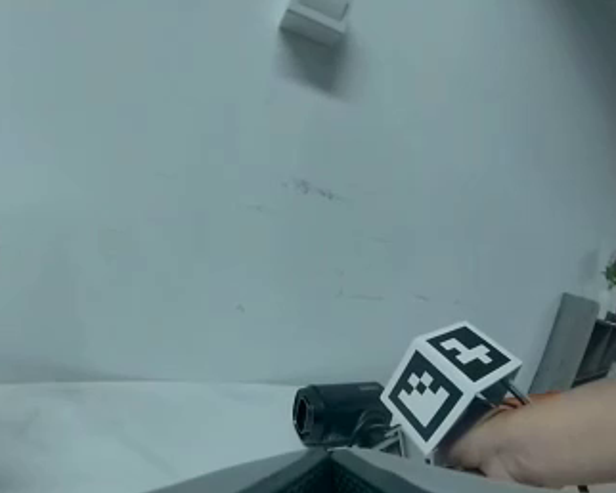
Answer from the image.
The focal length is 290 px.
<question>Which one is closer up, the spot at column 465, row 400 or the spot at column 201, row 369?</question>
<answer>spot at column 465, row 400</answer>
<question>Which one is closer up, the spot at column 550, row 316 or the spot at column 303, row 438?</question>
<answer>spot at column 303, row 438</answer>
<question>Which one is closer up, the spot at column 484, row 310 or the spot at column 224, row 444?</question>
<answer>spot at column 224, row 444</answer>
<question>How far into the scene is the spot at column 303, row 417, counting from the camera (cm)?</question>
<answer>30.6</answer>
